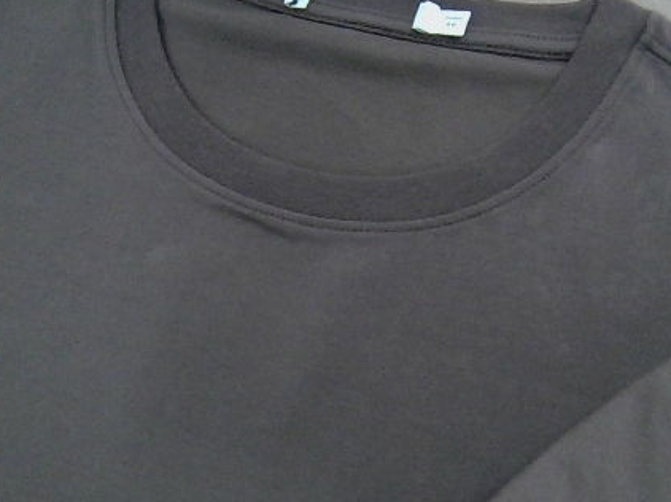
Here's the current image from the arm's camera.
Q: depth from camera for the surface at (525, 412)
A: Around 21.7 cm.
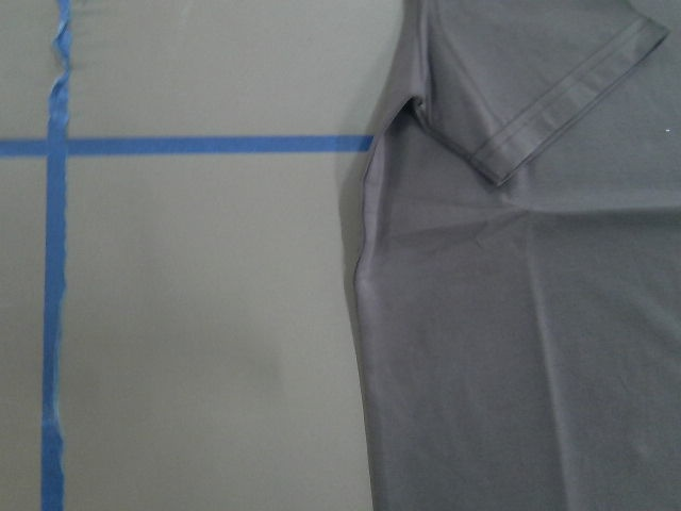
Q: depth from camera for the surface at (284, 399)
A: Around 24.8 cm.
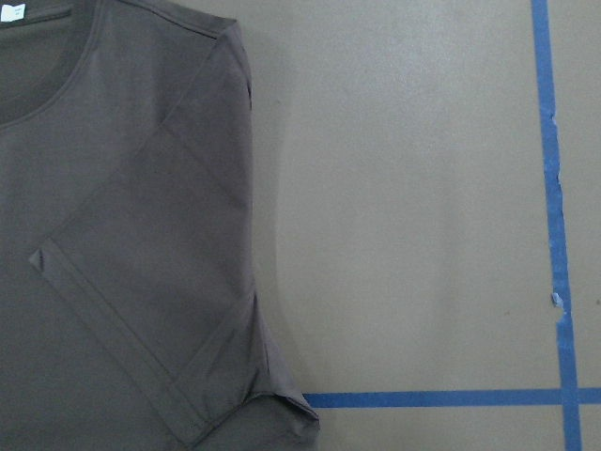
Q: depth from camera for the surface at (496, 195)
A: Around 28.2 cm.
